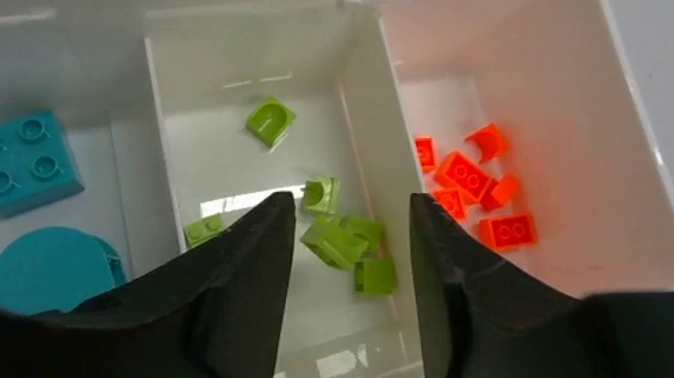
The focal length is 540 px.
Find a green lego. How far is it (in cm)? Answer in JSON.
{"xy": [271, 120], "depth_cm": 24.7}
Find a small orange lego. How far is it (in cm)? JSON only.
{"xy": [489, 138], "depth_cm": 27.6}
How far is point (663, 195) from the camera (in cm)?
20.2
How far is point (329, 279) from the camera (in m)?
0.244
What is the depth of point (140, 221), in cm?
22.7
